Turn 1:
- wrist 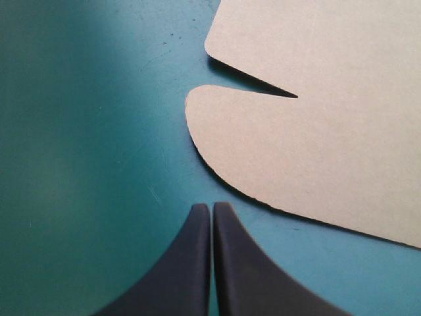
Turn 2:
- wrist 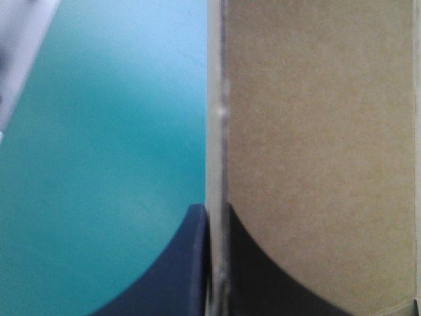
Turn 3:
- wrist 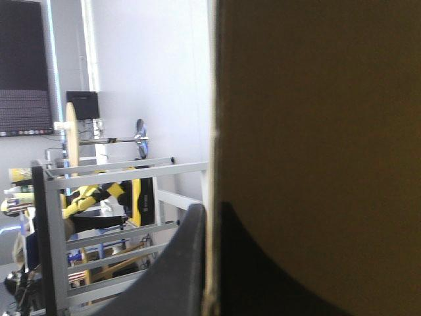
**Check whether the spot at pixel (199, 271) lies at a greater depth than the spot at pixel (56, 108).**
no

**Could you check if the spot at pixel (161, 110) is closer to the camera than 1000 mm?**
no

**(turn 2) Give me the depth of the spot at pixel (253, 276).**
approximately 72 mm

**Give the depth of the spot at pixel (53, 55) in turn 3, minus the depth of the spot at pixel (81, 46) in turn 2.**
3309 mm

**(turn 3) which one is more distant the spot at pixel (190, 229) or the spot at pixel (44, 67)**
the spot at pixel (44, 67)

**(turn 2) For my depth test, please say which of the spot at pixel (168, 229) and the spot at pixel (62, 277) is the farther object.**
the spot at pixel (62, 277)

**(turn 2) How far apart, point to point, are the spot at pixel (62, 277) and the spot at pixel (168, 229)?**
approximately 160 mm

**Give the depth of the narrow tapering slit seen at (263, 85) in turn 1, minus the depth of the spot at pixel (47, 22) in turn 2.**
-137 mm

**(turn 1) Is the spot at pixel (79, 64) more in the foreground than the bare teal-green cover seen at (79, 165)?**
no

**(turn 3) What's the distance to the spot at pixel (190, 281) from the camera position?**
approximately 70 mm

